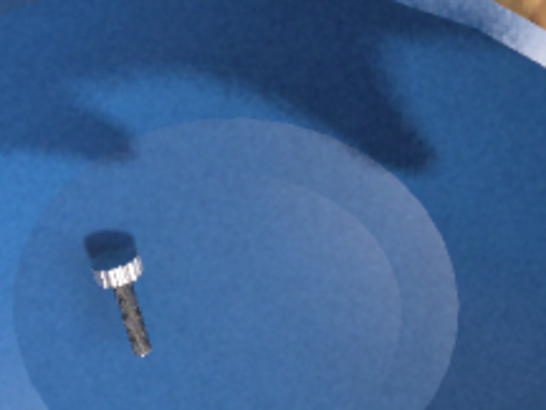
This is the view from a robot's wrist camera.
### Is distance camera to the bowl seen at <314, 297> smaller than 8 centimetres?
No.

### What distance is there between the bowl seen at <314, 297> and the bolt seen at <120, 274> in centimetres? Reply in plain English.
Estimated: 3.0 centimetres.

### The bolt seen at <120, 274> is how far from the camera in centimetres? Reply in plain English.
13.0 centimetres or so.

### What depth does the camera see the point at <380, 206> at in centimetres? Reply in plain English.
13.4 centimetres.

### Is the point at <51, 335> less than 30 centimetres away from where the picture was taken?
Yes.

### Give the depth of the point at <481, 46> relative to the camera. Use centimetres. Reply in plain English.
It's about 9.4 centimetres away.

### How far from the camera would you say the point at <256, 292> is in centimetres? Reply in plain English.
Looks like 14.0 centimetres.

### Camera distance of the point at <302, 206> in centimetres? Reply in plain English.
Around 13.4 centimetres.

